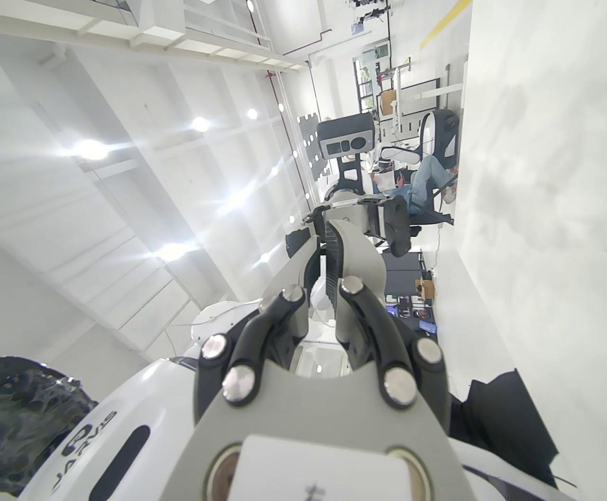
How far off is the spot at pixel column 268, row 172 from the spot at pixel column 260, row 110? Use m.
1.607
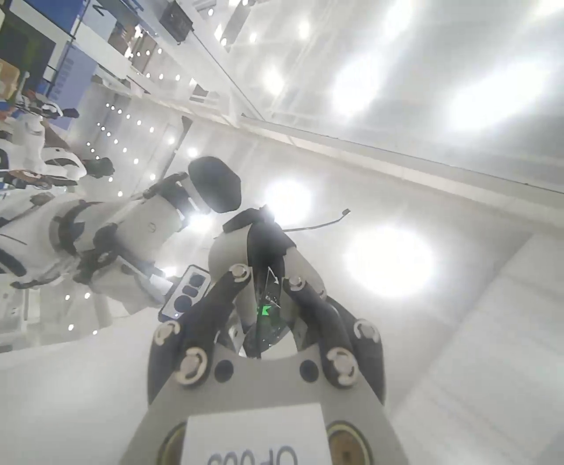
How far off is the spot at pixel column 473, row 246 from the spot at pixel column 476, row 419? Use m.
2.694
